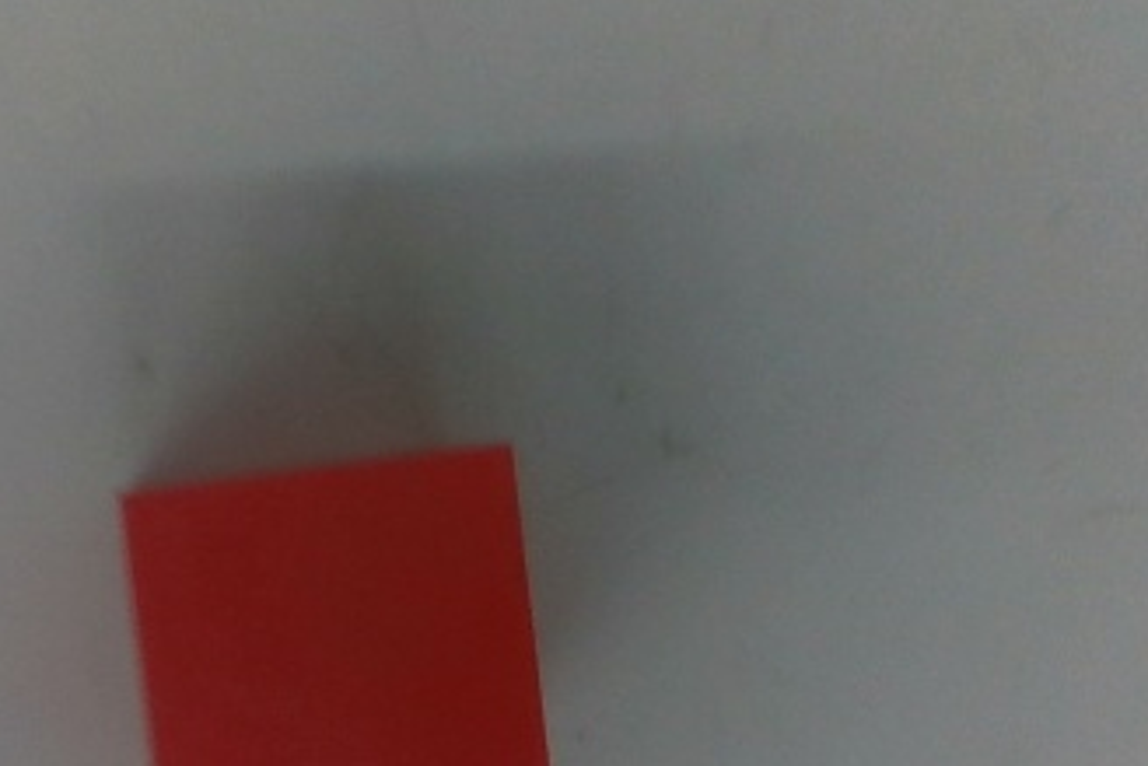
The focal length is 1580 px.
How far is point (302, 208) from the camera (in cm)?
23.8
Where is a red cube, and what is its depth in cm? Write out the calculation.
Pixel: (337, 666)
Edge pixels: (142, 687), (538, 640)
Size in pixels = sqrt((538 - 142)^2 + (687 - 640)^2) = 399 px
Real size ≈ 5.0 cm
Depth = focal length * real size / size in pixels = 1580 * 5.0 / 399 = 19.8 cm
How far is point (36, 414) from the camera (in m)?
0.235
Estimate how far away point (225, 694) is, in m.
0.193
